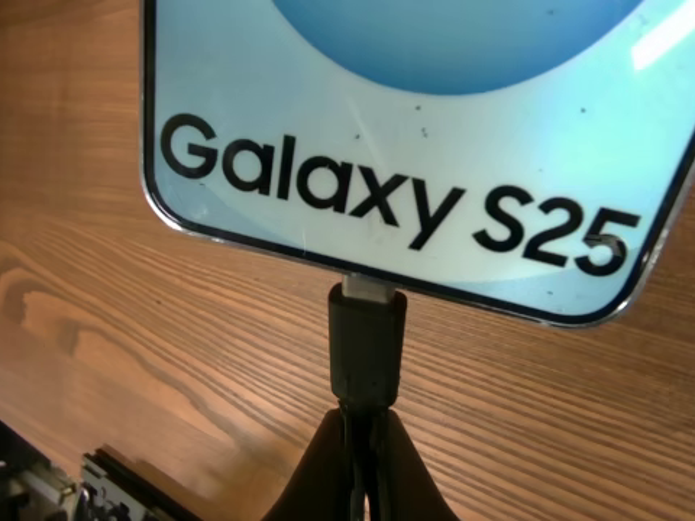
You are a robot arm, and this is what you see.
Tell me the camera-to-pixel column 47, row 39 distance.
approximately 56.6 cm
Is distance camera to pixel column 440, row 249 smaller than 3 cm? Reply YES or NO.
NO
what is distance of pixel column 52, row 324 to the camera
approximately 56.8 cm
